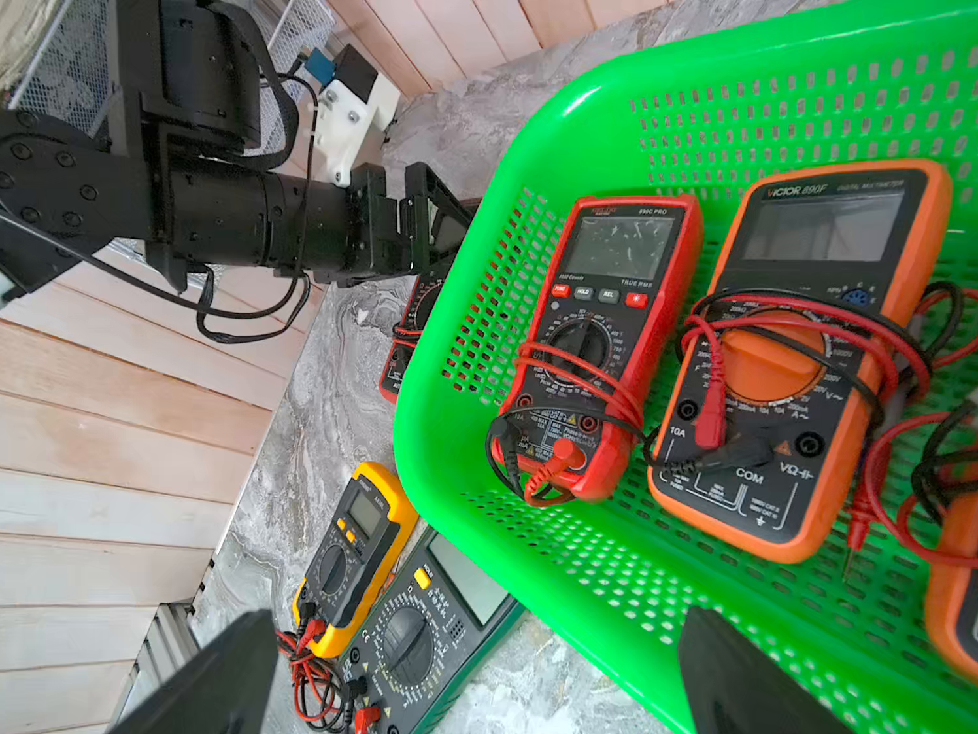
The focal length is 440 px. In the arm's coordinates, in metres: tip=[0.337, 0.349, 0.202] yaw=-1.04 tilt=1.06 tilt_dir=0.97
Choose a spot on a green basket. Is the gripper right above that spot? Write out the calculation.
Green basket: pixel (490, 517)
Going straight down, the gripper lands at: (634, 628)
Error right in the picture: about -0.070 m
Error up in the picture: about 0.045 m
Picture right, in the arm's axes = (cos(yaw), sin(yaw)) = (cos(-1.04), sin(-1.04)) = (0.506, -0.862)
Picture up, in the arm's axes = (-sin(yaw), cos(yaw)) = (0.862, 0.506)
Move = error right * picture right + error up * picture up = -0.070 * (0.506, -0.862) + 0.045 * (0.862, 0.506) = (0.003, 0.083) m
New position = tip + move = (0.337, 0.349) + (0.003, 0.083) = (0.340, 0.432) m
Distance to move = sqrt(0.003^2 + 0.083^2) = 0.083 m
Lined up (within 0.02 m)? 0.083 >= 0.02, so no
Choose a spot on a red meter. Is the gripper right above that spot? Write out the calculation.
Red meter: pixel (606, 326)
Going straight down, the gripper lands at: (634, 628)
Error right in the picture: about -0.006 m
Error up in the picture: about 0.142 m
Picture right, in the arm's axes = (cos(yaw), sin(yaw)) = (cos(-1.04), sin(-1.04)) = (0.506, -0.862)
Picture up, in the arm's axes = (-sin(yaw), cos(yaw)) = (0.862, 0.506)
Move = error right * picture right + error up * picture up = -0.006 * (0.506, -0.862) + 0.142 * (0.862, 0.506) = (0.119, 0.077) m
New position = tip + move = (0.337, 0.349) + (0.119, 0.077) = (0.456, 0.426) m
Distance to move = sqrt(0.119^2 + 0.077^2) = 0.142 m
Lined up (within 0.02 m)? 0.142 >= 0.02, so no
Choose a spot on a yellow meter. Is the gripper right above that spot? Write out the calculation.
Yellow meter: pixel (354, 537)
Going straight down, the gripper lands at: (634, 628)
Error right in the picture: about -0.245 m
Error up in the picture: about 0.057 m
Picture right, in the arm's axes = (cos(yaw), sin(yaw)) = (cos(-1.04), sin(-1.04)) = (0.506, -0.862)
Picture up, in the arm's axes = (-sin(yaw), cos(yaw)) = (0.862, 0.506)
Move = error right * picture right + error up * picture up = -0.245 * (0.506, -0.862) + 0.057 * (0.862, 0.506) = (-0.075, 0.240) m
New position = tip + move = (0.337, 0.349) + (-0.075, 0.240) = (0.262, 0.589) m
Distance to move = sqrt((-0.075)^2 + 0.240^2) = 0.251 m
Lined up (within 0.02 m)? 0.251 >= 0.02, so no
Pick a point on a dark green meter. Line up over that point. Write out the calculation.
Dark green meter: pixel (423, 640)
Going straight down, the gripper lands at: (634, 628)
Error right in the picture: about -0.167 m
Error up in the picture: about -0.011 m
Picture right, in the arm's axes = (cos(yaw), sin(yaw)) = (cos(-1.04), sin(-1.04)) = (0.506, -0.862)
Picture up, in the arm's axes = (-sin(yaw), cos(yaw)) = (0.862, 0.506)
Move = error right * picture right + error up * picture up = -0.167 * (0.506, -0.862) + (-0.011) * (0.862, 0.506) = (-0.094, 0.138) m
New position = tip + move = (0.337, 0.349) + (-0.094, 0.138) = (0.243, 0.487) m
Distance to move = sqrt((-0.094)^2 + 0.138^2) = 0.167 m
Lined up before the move (within 0.02 m)? 0.167 >= 0.02, so no
